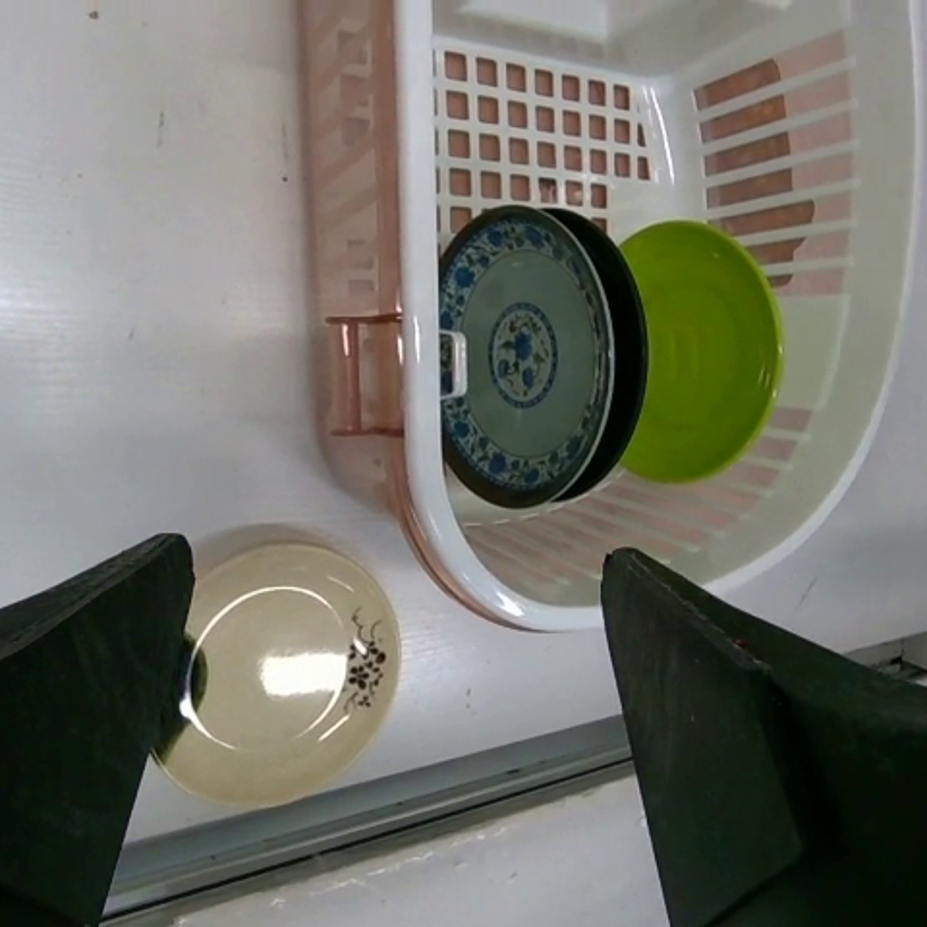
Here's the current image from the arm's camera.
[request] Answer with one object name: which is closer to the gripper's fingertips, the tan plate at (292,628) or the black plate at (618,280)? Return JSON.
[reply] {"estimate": "black plate"}
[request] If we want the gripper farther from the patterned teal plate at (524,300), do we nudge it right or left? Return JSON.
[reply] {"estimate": "left"}
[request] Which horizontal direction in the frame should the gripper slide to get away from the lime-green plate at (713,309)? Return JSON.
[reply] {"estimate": "left"}
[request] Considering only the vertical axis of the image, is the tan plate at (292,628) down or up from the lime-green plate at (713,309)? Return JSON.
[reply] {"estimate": "down"}
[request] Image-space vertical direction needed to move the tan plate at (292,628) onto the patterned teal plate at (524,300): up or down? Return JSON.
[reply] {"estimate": "up"}
